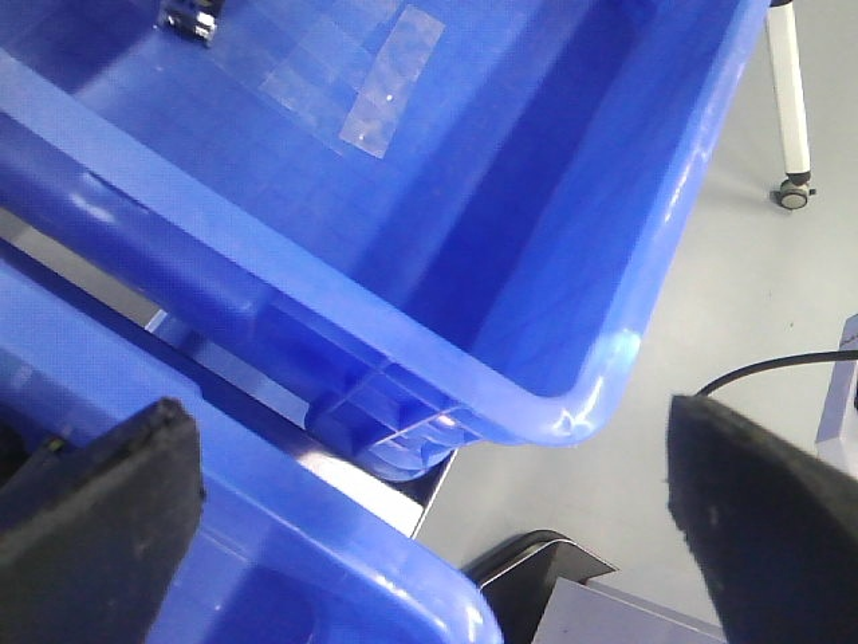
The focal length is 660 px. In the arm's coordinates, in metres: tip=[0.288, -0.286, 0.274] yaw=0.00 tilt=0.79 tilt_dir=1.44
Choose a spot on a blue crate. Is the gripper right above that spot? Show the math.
Blue crate: pixel (416, 207)
Going straight down, the gripper lands at: (385, 520)
Gap right in the picture ≈ 0.026 m
Gap up in the picture ≈ 0.197 m
Picture right, in the arm's axes = (cos(yaw), sin(yaw)) = (cos(0.00), sin(0.00)) = (1.000, 0.000)
Picture up, in the arm's axes = (-sin(yaw), cos(yaw)) = (0.000, 1.000)
Move = gap right × picture right + gap up × picture up = 0.026 × (1.000, 0.000) + 0.197 × (0.000, 1.000) = (0.026, 0.197) m
New position = tip + move = (0.288, -0.286) + (0.026, 0.197) = (0.314, -0.089) m
Distance to move = √(0.026² + 0.197²) = 0.199 m
Lined up (within 0.02 m)? 0.199 ≥ 0.02, so no
